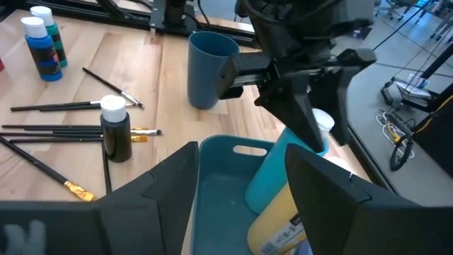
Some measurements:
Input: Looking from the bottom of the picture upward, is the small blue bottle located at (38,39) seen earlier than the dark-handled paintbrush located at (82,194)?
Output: No
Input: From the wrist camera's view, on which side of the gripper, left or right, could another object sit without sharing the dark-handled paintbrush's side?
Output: Right
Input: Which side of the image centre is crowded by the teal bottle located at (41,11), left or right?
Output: Left
